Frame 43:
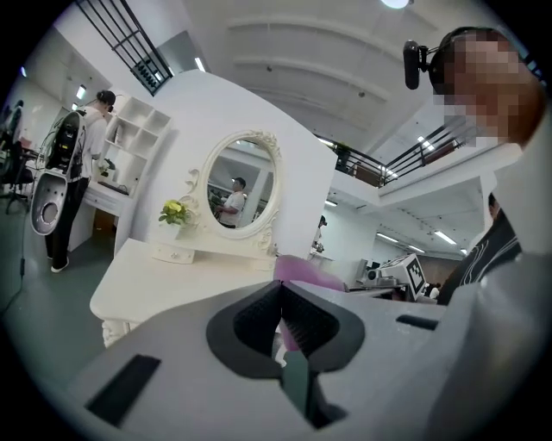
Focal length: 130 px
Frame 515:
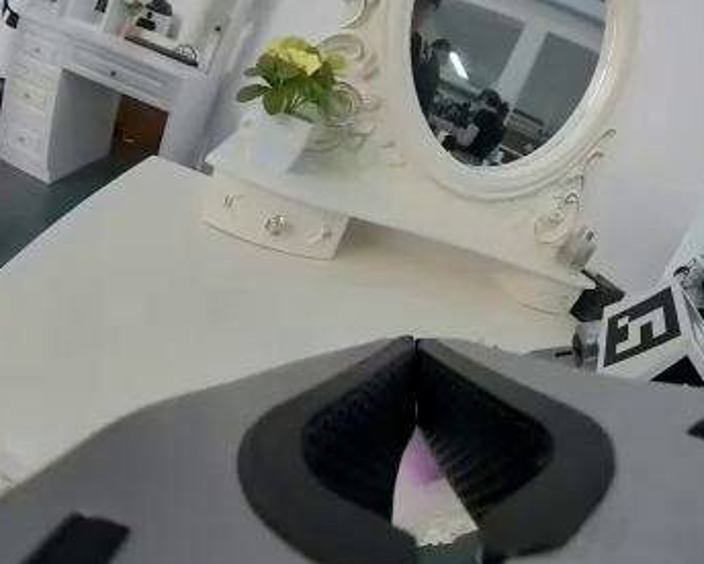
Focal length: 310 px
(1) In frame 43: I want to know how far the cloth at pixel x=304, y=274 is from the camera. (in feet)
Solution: It's roughly 0.6 feet from the lens.
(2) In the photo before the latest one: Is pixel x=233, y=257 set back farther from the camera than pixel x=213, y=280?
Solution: yes
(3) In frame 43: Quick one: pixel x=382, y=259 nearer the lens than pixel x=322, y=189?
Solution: no
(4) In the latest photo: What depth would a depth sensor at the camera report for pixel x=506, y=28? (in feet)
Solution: Estimated at 6.4 feet.
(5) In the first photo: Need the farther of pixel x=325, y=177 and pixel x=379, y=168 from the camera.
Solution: Pixel x=379, y=168 is more distant.
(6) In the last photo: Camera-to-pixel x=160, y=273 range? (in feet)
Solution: Maybe 0.9 feet.
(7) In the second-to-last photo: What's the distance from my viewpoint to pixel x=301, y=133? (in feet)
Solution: About 4.3 feet.
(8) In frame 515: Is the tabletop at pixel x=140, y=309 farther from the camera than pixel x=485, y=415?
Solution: yes
